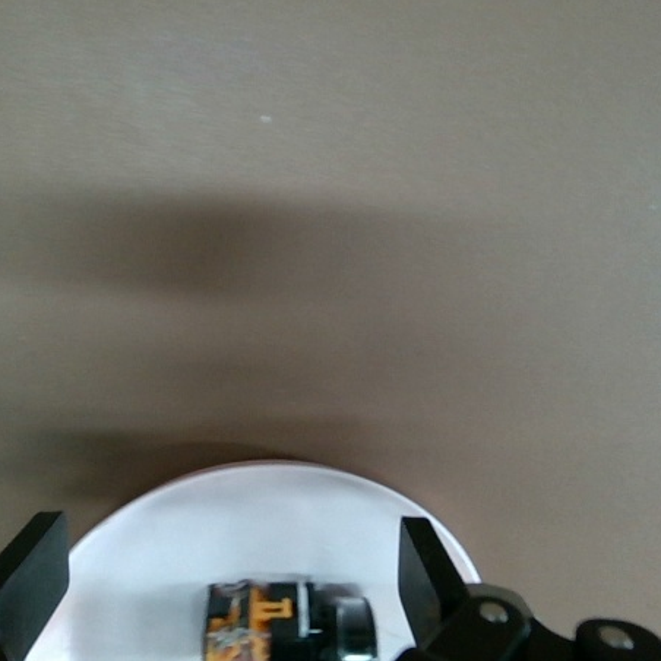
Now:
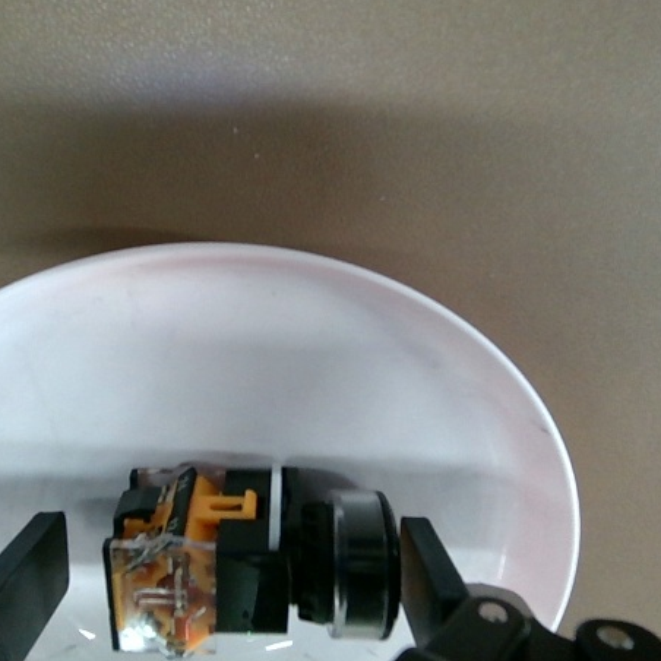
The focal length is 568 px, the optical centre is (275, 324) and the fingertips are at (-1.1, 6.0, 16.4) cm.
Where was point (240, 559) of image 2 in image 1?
[282, 642]
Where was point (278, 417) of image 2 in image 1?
[300, 549]
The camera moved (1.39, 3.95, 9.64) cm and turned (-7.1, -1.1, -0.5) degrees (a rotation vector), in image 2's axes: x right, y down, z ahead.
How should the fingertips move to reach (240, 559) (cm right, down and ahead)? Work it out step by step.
Match in image 1: (282, 642)
Lens distortion: small
With the camera's turn undone = (282, 642) rotated by (7.1, 1.1, 0.5) degrees = (290, 555)
Disparity in x = 290 − 240 = 50 px
Pixels from centre = 290 − 275 = 15 px
Depth = (focal length × move right − pixels from centre × move ahead) ÷ disparity = (568 × 1.39 − 15 × 9.64) ÷ 50 = (789.52 − 144.6) ÷ 50 = 644.92 ÷ 50 = 12.9 cm
Right of the camera = (x − centre x) × depth ÷ focal length = (240 − 275) × 12.9 ÷ 568 = -0.8 cm
Down from the camera = (y − centre y) × depth ÷ focal length = (559 − 324) × 12.9 ÷ 568 = 5.3 cm
From the fingertips = (right, down, depth) − fingertips = (-0.8, 5.3, 12.9) − (-1.1, 6.0, 16.4) = (0.3, -0.7, -3.5) cm
Is that point where the fingertips would close? maybe
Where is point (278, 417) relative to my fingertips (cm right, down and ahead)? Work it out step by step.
Match in image 1: (300, 549)
Lens distortion: small
With the camera's turn undone = (300, 549) rotated by (7.1, 1.1, 0.5) degrees = (308, 471)
Disparity in y = 471 − 417 = 54 px
Pixels from centre = 471 − 324 = 147 px
Depth = (focal length × move down − pixels from centre × move ahead) ÷ disparity = (568 × 3.95 − 147 × 9.64) ÷ 54 = (2243.6 − 1417.08) ÷ 54 = 826.52 ÷ 54 = 15.3 cm
Right of the camera = (x − centre x) × depth ÷ focal length = (278 − 275) × 15.3 ÷ 568 = 0.1 cm
Down from the camera = (y − centre y) × depth ÷ focal length = (417 − 324) × 15.3 ÷ 568 = 2.5 cm
From the fingertips = (right, down, depth) − fingertips = (0.1, 2.5, 15.3) − (-1.1, 6.0, 16.4) = (1.2, -3.5, -1.1) cm
Is that point where the fingertips would close? no
